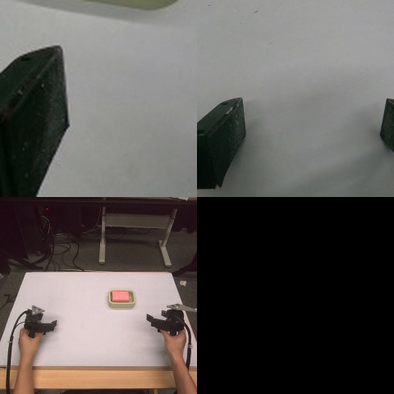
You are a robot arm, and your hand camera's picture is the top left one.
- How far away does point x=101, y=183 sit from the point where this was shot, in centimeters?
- Its depth is about 17.9 centimeters.
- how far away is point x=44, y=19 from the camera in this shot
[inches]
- About 9.7 inches from the camera.
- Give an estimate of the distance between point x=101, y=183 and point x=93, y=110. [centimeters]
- Around 3.9 centimeters, point to point.
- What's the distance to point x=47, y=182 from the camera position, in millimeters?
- Point x=47, y=182 sits about 189 millimeters away.
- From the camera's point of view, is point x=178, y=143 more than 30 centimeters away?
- no
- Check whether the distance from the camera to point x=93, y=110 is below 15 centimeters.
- no
